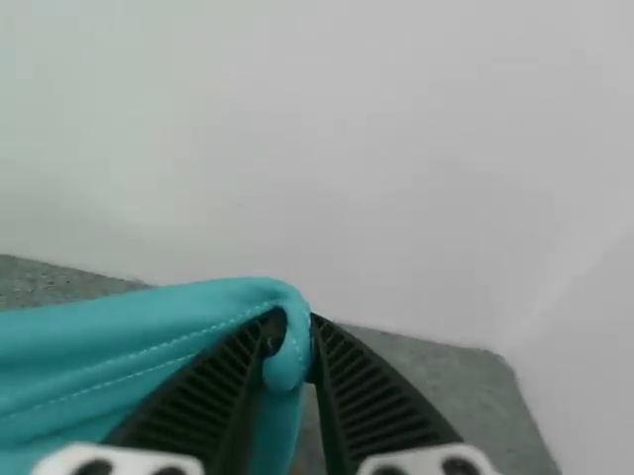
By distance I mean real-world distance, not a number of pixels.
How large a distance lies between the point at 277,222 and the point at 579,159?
317 millimetres

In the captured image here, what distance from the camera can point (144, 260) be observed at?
48.9 centimetres

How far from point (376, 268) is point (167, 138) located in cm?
27.5

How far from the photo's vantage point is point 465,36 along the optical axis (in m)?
0.367

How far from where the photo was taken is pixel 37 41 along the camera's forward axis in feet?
1.111

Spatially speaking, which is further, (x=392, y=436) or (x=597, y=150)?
(x=597, y=150)

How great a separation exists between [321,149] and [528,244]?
0.283 m

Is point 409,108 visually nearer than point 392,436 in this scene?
No

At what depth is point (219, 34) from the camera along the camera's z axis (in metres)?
0.351

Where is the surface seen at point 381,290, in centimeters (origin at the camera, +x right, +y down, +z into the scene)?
(7.0, 6.6, 56.2)

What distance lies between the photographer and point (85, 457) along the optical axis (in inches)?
2.77

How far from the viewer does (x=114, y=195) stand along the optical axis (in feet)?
1.421

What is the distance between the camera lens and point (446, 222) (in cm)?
50.1

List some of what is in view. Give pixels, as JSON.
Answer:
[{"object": "teal shirt", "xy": [130, 336]}]

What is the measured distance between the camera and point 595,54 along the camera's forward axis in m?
0.386

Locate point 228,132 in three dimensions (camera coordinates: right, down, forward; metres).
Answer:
(-0.088, -0.096, 0.404)

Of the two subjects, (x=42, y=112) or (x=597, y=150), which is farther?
(x=597, y=150)

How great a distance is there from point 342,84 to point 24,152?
0.939 feet
